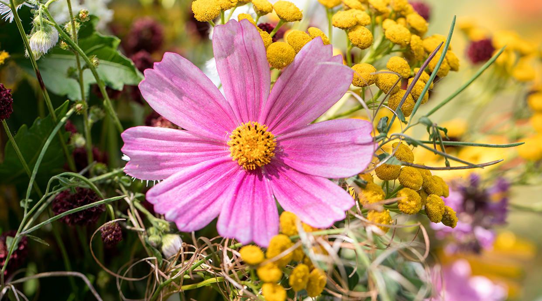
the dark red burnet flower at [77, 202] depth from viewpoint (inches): 8.4
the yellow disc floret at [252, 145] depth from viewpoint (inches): 8.4
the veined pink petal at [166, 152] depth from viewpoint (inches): 8.0
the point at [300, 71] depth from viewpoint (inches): 8.1
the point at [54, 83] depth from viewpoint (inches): 9.3
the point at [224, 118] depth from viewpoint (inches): 8.6
